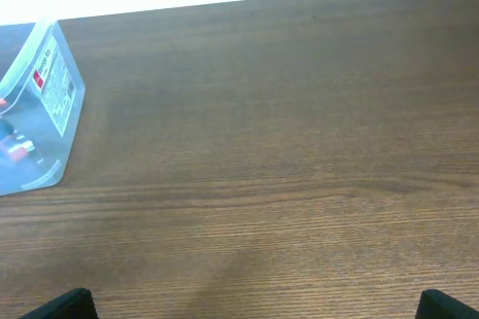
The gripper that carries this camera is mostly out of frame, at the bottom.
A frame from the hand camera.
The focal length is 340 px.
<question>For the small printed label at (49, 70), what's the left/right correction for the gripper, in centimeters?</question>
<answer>18.2 left</answer>
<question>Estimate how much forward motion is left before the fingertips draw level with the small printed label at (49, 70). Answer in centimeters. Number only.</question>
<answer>23.5</answer>
